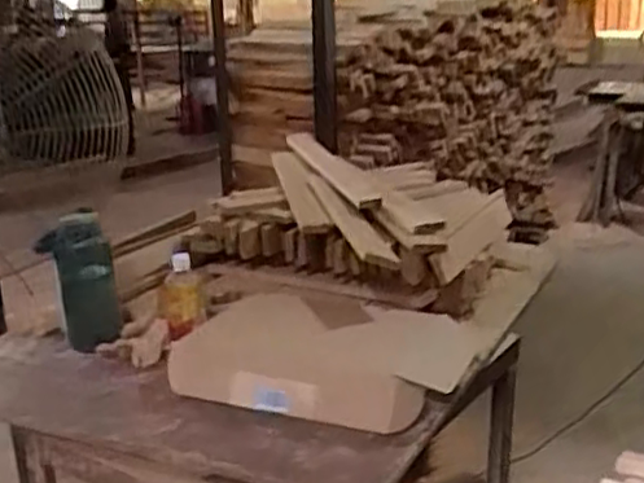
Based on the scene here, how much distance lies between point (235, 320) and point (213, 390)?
0.758ft

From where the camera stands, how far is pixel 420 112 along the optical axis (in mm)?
2623

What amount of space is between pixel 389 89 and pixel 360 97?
0.287ft

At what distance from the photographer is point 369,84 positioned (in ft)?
7.88

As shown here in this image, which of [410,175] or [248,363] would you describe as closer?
[248,363]

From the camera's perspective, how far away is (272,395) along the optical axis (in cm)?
124.5

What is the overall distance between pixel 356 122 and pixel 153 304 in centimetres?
101.0

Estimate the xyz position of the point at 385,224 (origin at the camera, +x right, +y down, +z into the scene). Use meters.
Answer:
(0.125, -0.032, 1.591)

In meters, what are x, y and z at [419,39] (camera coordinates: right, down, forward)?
(0.302, -0.623, 2.555)

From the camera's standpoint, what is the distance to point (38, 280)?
2.00m

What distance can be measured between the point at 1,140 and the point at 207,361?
88.3cm

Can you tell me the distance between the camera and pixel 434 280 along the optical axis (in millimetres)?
1522

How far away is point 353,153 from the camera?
8.414ft

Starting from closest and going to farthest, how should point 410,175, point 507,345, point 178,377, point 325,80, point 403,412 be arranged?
point 403,412 < point 178,377 < point 507,345 < point 410,175 < point 325,80

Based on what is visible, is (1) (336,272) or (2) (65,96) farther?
(2) (65,96)

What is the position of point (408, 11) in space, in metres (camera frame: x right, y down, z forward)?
(0.253, -0.666, 2.402)

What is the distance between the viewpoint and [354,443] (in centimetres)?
116.1

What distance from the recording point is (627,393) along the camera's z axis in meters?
2.45

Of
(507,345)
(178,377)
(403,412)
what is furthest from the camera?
(507,345)

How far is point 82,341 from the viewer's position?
5.515 ft

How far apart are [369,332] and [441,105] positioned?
1538 millimetres

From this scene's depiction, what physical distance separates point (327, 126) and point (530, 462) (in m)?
1.23

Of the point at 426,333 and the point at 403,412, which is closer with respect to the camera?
the point at 403,412
